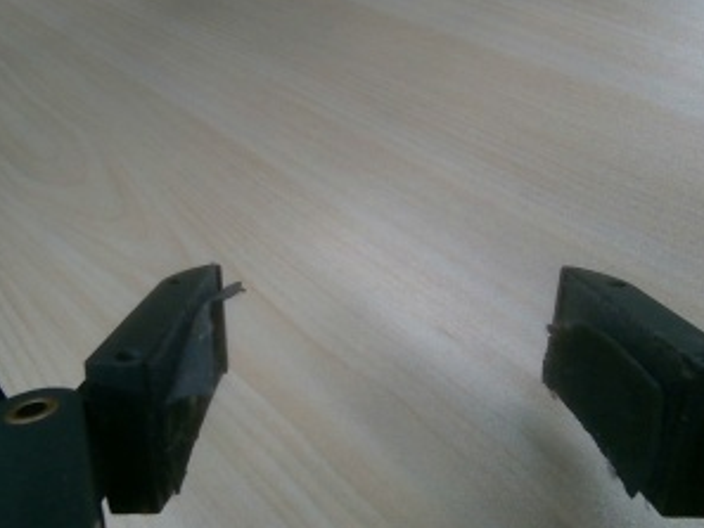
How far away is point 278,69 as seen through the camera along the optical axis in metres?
0.203

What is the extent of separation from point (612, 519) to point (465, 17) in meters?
0.170

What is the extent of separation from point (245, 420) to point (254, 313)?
0.031 metres

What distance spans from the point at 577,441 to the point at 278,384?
0.248 feet

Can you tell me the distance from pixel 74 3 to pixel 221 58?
0.372 feet

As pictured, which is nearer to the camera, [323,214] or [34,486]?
[34,486]

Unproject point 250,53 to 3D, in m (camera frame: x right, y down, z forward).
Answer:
(-0.042, -0.087, 0.212)

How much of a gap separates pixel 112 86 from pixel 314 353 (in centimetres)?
15.9

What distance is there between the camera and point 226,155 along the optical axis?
0.611ft

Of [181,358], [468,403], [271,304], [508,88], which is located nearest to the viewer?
[181,358]

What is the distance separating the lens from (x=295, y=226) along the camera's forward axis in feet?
0.541

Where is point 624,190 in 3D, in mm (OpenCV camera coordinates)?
(77, -21, 147)

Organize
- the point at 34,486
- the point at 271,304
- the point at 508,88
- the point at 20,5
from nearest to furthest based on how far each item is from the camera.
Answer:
the point at 34,486 → the point at 271,304 → the point at 508,88 → the point at 20,5

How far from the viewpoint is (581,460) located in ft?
0.385

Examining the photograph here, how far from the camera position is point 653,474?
7.2 cm

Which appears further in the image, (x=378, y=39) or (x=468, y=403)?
(x=378, y=39)

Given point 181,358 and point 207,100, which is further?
point 207,100

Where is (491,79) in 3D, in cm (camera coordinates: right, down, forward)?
(4.8, -6.3, 17.7)

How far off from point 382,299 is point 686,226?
83mm

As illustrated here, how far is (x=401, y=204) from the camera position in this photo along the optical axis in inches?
6.30

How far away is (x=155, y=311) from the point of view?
0.079 meters

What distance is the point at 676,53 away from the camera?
166 millimetres

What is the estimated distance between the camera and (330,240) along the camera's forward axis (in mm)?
159
